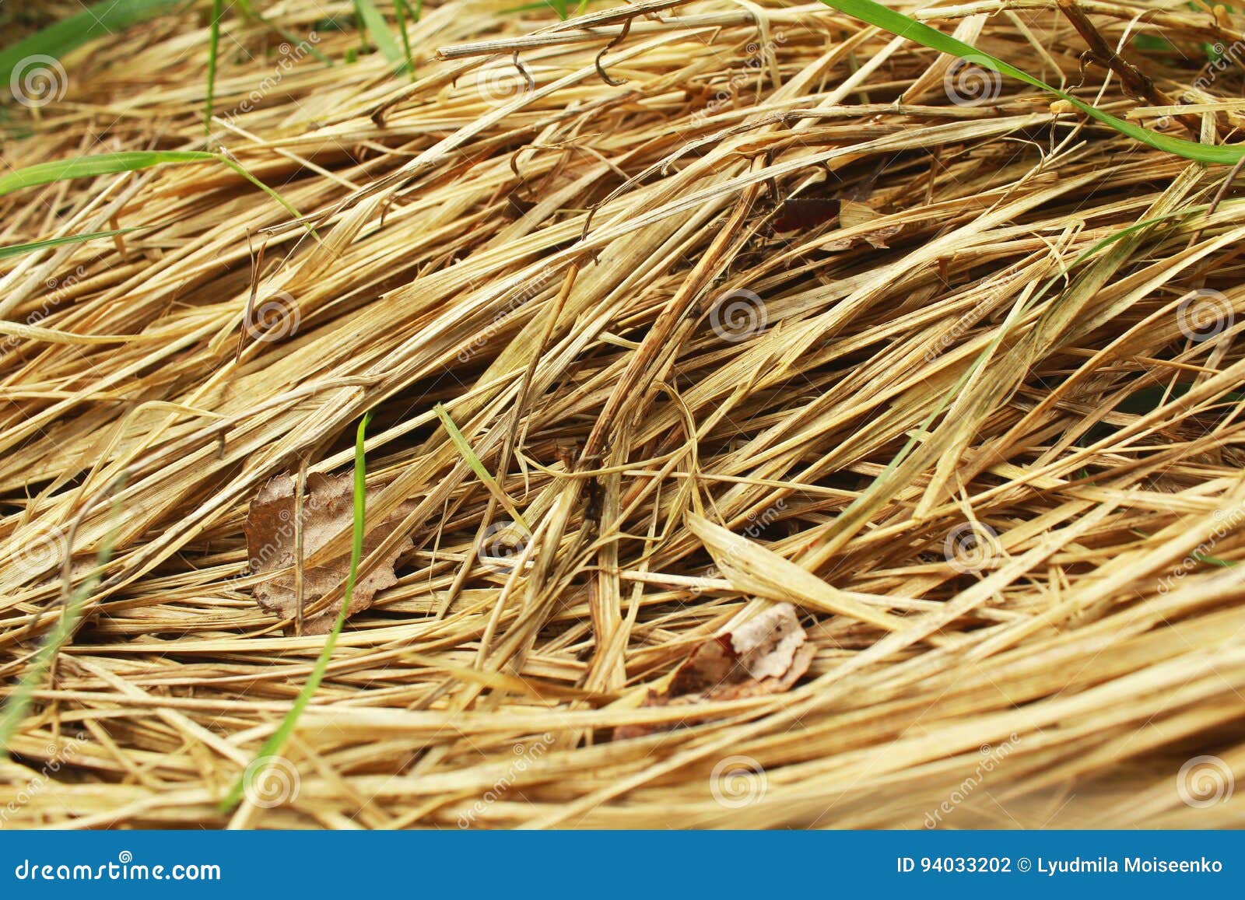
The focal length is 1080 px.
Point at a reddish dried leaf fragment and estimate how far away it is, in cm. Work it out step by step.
Location: (736, 665)
Edge pixels: (614, 732), (806, 632)
Span in pixels = sqrt((806 - 614)^2 + (732 - 632)^2) = 216 px
Real span ≈ 4.2 cm
Depth = focal length * real span / span in pixels = 1080 * 4.2 / 216 = 21.0 cm
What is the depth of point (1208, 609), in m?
0.20
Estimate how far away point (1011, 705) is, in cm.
19.6
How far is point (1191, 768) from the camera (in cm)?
18.7
